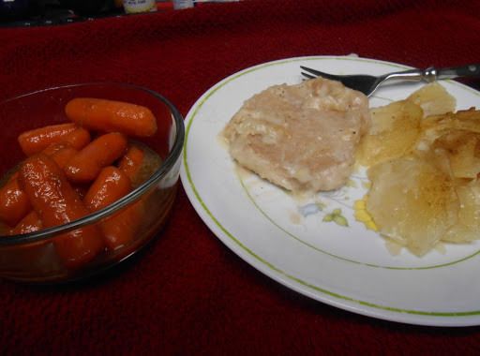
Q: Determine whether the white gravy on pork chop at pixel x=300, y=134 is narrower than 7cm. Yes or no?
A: no
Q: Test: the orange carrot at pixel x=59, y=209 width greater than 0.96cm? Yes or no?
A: yes
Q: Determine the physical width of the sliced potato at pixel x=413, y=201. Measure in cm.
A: 5.7cm wide.
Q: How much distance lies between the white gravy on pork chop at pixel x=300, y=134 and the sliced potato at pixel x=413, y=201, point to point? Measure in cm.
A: It comes to 8.8cm.
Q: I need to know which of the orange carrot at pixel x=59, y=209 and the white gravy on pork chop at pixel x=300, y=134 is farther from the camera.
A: The white gravy on pork chop.
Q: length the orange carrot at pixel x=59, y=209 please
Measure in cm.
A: It comes to about 6.4cm.
